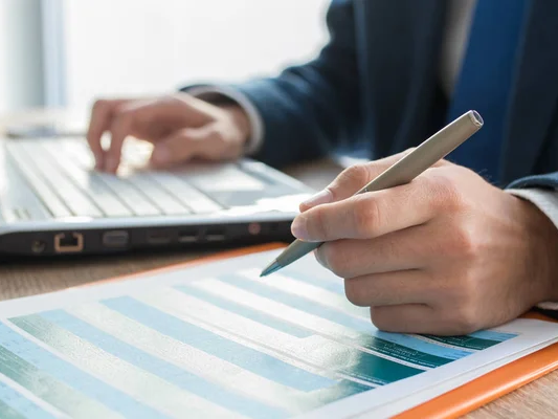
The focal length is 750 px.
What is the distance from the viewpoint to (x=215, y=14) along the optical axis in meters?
2.73

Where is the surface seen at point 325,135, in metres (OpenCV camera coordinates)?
(0.07, -0.12, 1.20)

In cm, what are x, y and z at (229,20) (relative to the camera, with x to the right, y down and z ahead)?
(-18, -68, 271)

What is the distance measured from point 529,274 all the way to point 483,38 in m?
0.51

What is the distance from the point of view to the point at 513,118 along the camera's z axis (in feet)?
2.89

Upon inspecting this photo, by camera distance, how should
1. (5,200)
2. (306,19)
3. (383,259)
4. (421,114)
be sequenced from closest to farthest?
(383,259), (5,200), (421,114), (306,19)

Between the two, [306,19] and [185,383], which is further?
[306,19]

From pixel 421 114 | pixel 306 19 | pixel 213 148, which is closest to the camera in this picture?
pixel 213 148

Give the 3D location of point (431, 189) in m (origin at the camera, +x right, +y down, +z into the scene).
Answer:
(0.10, -0.01, 0.47)

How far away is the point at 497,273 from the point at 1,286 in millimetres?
373

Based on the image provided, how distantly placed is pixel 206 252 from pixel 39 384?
0.93 ft

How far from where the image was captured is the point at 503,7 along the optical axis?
936 millimetres

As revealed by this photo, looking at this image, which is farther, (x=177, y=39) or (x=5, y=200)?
(x=177, y=39)

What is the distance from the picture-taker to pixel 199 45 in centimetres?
278

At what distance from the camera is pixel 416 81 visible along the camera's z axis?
112 centimetres

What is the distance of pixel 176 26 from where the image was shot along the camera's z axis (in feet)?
9.14

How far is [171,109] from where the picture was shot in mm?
974

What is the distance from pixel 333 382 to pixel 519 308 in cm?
18

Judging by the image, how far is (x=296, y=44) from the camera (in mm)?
2634

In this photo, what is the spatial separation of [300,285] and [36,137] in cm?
67

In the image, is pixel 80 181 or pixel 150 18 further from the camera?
pixel 150 18

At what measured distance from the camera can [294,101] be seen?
117 cm

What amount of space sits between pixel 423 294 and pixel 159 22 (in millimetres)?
2469
